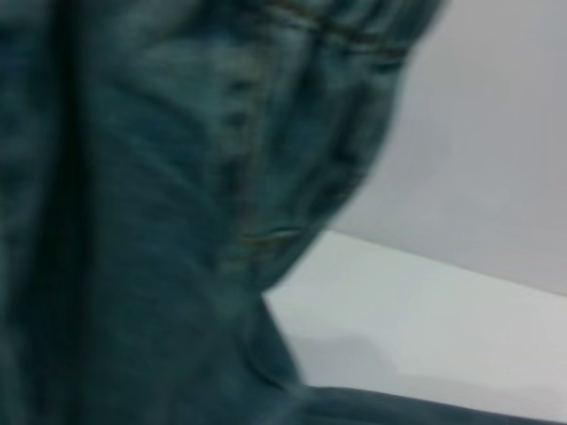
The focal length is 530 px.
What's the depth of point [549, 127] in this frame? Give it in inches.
About 13.8 in.
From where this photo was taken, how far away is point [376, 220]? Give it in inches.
About 18.6 in.
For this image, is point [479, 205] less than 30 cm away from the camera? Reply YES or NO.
NO.
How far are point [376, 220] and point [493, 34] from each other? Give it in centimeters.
About 17.9 cm.
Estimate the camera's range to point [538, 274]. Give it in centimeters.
About 39.2 cm.
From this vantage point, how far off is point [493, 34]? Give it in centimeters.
About 35.6 cm.
